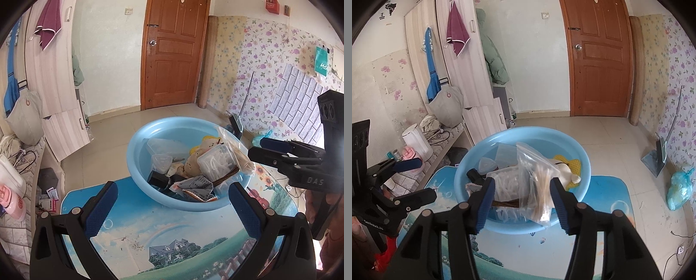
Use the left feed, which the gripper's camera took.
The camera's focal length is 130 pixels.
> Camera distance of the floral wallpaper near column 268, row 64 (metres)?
0.906 m
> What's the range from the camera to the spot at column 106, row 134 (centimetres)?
124.2 cm
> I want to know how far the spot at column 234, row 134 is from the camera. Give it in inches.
56.3 in
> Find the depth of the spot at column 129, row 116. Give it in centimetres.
152.9 cm
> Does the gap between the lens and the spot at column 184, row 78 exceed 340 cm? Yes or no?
No
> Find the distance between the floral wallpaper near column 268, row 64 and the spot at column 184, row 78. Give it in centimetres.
114.2 cm
